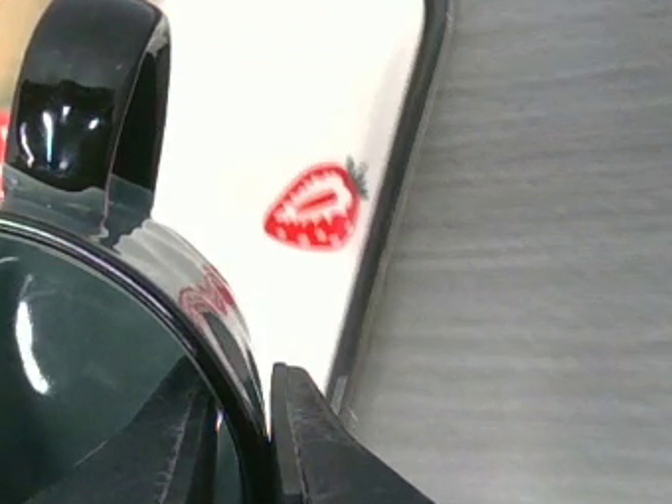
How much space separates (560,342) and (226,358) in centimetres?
19.5

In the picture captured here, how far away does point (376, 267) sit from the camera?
0.30m

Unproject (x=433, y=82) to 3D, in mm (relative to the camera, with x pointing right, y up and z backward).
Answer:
(33, 59, -305)

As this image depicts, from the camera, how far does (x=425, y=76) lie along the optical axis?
0.30 metres

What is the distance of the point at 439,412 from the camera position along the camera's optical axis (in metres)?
0.30

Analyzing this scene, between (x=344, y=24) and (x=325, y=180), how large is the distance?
0.06 meters

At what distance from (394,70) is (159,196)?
10.4 centimetres

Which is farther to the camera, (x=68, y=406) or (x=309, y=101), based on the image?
(x=309, y=101)

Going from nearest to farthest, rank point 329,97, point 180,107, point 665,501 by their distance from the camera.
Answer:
point 665,501, point 329,97, point 180,107

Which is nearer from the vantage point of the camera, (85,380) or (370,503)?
(370,503)

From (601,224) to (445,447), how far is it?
0.09 m

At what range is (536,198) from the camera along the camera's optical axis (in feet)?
0.96

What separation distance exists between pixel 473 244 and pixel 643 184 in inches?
2.23

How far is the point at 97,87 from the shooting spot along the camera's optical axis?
115 mm

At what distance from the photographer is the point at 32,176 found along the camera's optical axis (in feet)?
0.39

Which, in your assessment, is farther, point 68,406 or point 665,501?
point 665,501

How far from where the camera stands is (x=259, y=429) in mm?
118

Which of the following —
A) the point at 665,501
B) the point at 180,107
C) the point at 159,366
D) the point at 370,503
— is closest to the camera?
the point at 370,503

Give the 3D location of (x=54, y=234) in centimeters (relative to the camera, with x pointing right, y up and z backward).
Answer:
(-3.8, 0.2, -11.2)

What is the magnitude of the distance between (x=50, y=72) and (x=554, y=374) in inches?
8.63

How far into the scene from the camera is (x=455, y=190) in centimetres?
30.3

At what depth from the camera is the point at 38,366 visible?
0.515 ft

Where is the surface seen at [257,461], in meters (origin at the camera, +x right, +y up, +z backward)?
(-0.011, -0.029, -0.116)
